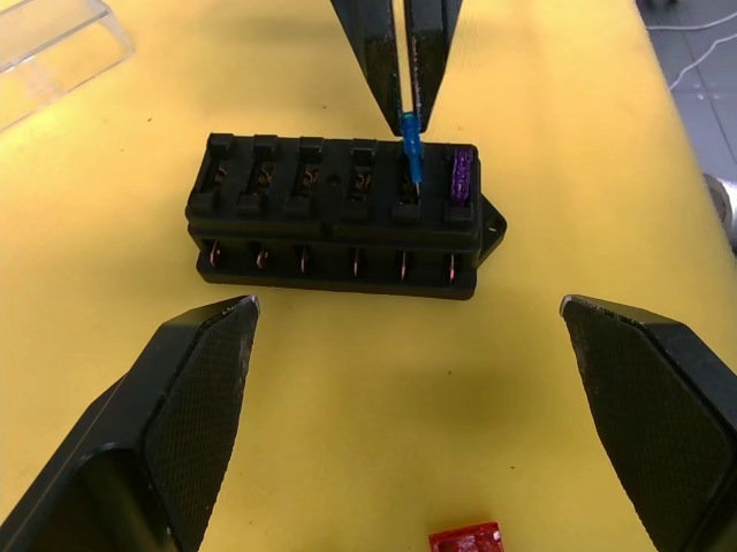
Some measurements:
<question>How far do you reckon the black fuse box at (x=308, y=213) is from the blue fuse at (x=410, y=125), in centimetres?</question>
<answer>3.9 cm</answer>
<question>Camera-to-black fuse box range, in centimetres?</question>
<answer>13.2 cm</answer>
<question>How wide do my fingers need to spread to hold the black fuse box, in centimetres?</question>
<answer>4.7 cm</answer>
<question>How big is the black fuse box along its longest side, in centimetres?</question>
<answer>10.3 cm</answer>
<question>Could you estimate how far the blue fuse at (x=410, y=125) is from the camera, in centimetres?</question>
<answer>13.1 cm</answer>
